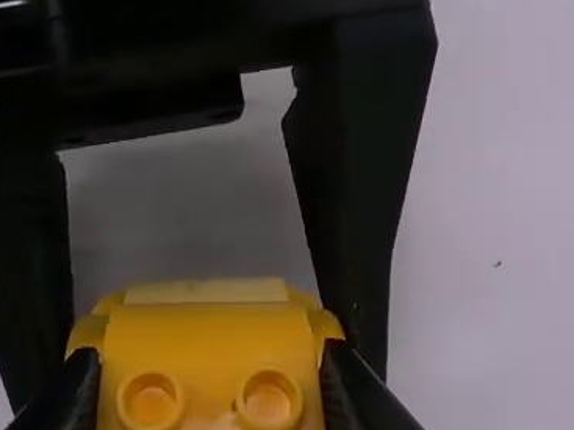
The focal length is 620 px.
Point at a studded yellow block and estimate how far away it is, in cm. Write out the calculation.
Location: (211, 418)
Edges: (100, 401), (319, 401)
Apparent size = 319 − 100 = 219 px
Actual size ≈ 3.1 cm
Distance = focal length × actual size ÷ apparent size = 620 × 3.1 ÷ 219 = 8.8 cm
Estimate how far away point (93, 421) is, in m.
0.083
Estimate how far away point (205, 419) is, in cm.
8.6
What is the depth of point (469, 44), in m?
0.212
